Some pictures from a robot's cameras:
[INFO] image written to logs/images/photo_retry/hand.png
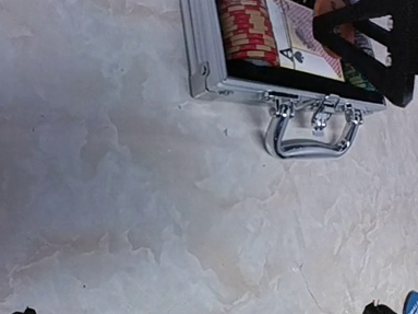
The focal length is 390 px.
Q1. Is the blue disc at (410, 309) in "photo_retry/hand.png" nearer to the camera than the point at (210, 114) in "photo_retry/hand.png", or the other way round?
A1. The point at (210, 114) in "photo_retry/hand.png".

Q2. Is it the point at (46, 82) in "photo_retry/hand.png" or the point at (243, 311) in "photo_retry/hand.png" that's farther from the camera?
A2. The point at (243, 311) in "photo_retry/hand.png".

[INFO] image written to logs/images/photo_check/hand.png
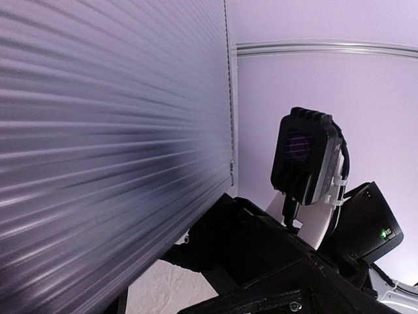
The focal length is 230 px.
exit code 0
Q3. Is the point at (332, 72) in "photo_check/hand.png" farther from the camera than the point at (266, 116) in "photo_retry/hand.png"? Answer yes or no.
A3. Yes.

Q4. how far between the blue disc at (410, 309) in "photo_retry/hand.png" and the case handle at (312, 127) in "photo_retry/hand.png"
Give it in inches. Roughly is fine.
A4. About 10 in.

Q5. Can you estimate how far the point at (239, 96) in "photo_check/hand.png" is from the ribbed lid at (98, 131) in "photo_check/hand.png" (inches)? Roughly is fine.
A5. About 24 in.

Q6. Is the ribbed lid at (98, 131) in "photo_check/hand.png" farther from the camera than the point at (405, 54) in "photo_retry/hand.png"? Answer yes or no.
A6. No.

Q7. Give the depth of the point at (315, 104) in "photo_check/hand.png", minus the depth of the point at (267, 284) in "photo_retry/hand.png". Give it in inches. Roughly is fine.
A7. 13 in.

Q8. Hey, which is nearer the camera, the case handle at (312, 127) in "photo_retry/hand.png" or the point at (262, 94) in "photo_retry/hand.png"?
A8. The point at (262, 94) in "photo_retry/hand.png".

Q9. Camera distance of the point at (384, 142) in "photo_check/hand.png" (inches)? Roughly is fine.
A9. About 21 in.

